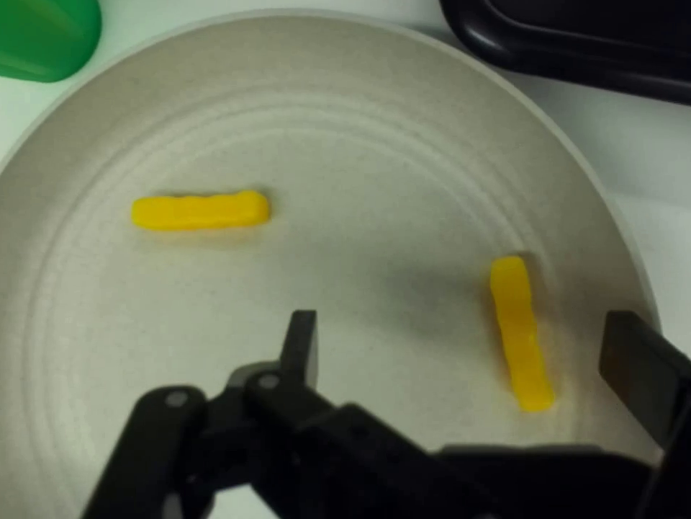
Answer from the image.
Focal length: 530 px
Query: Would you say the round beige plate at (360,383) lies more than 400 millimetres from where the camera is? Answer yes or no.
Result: no
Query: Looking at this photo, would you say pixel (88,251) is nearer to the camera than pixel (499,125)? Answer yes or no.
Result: no
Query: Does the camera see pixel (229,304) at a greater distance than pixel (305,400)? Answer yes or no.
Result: yes
